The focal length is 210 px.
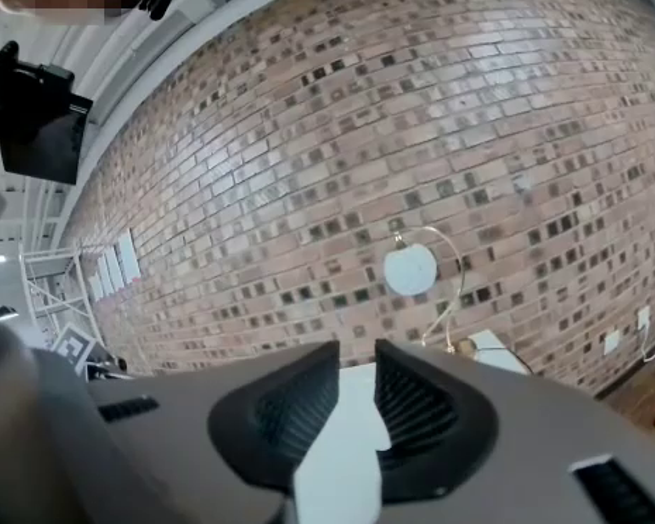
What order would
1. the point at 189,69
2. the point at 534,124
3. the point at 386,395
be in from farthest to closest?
the point at 189,69 > the point at 534,124 > the point at 386,395

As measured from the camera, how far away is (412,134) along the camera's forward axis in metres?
0.553

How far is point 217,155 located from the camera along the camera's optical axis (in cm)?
77.5

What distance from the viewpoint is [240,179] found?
75.8 cm

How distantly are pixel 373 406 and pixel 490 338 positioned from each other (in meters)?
0.396

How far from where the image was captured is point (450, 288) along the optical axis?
0.609 meters

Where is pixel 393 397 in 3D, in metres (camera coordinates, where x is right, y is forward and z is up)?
(0.029, 0.089, -0.065)

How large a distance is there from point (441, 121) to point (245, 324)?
105.0 cm

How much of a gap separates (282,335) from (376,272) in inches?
17.70

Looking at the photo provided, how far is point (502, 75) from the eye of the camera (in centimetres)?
40.8

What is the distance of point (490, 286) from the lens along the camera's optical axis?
1.864 ft

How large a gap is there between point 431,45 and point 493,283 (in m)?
0.865

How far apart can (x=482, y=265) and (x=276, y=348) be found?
81.7 centimetres

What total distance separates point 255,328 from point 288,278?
0.282m

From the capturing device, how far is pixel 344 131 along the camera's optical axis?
2.010ft

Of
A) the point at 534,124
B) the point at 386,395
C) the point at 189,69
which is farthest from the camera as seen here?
the point at 189,69

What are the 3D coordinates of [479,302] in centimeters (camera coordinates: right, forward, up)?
(48.8, 58.8, -14.5)

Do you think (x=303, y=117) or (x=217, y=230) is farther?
(x=217, y=230)

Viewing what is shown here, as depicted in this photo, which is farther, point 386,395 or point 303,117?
point 303,117

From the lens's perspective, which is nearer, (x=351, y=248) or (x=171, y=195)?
(x=351, y=248)

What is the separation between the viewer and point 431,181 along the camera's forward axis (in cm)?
56.5

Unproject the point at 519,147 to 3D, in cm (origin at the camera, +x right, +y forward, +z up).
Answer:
(60.9, 45.3, 35.5)

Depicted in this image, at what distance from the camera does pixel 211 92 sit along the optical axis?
2.432 feet
